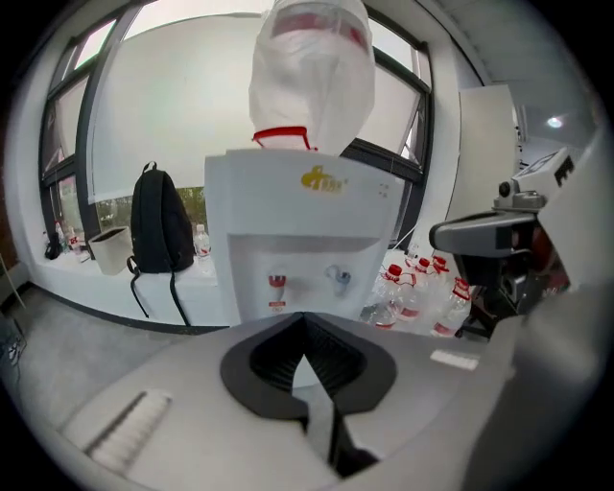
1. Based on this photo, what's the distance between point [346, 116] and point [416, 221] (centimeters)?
Estimated: 129.0 centimeters.
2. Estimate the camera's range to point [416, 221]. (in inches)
43.4 inches from the camera.
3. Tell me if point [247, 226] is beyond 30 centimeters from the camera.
no
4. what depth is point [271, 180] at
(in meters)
Depth: 0.165 meters.
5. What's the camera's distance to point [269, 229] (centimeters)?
Around 19.2 centimeters.
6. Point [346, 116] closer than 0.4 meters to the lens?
yes
